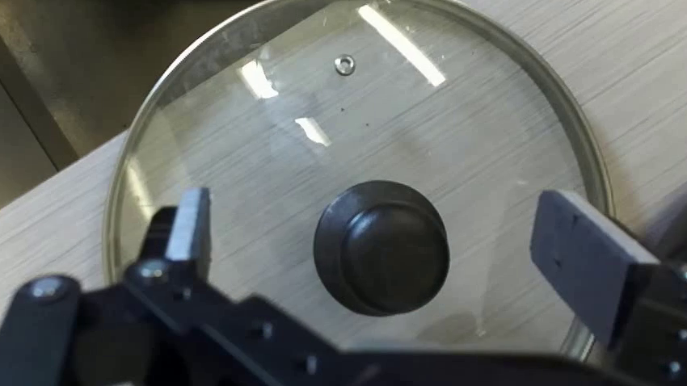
**Looking at the black knob, how wide is it? (in centimetres)**
5.8 centimeters

